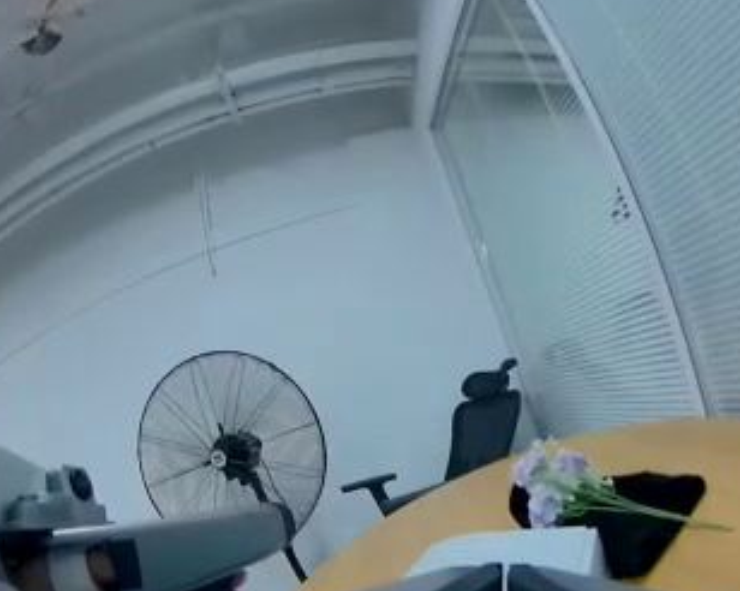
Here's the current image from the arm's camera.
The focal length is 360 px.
Q: Give the depth of pixel 339,366 relative to the camera.
a) 3.9 meters b) 1.9 meters c) 8.1 meters d) 0.9 meters
A: b)
Q: From where this photo was taken, how far away is the folder at 515,551?
a) 1.1 meters b) 0.3 meters c) 0.6 meters
A: b)
Q: does pixel 455,198 sit closer to the lens than pixel 448,505 does
a) Yes b) No
A: b)
Q: How far from the camera would you say pixel 330,361 is?
a) 1.9 meters b) 2.7 meters c) 1.4 meters d) 1.0 meters
A: a)
Q: what is distance between the folder at 515,551 and pixel 448,505
a) 0.5 meters b) 0.9 meters
A: a)
Q: From this vantage point, how far off is pixel 282,224?
a) 2.2 meters b) 1.1 meters c) 0.5 meters
A: a)
Q: What is the distance between the camera and pixel 563,205?
a) 0.5 meters b) 1.0 meters c) 0.3 meters
A: b)
Q: How far is pixel 563,205 from pixel 589,354?
a) 0.3 meters b) 0.5 meters
A: b)
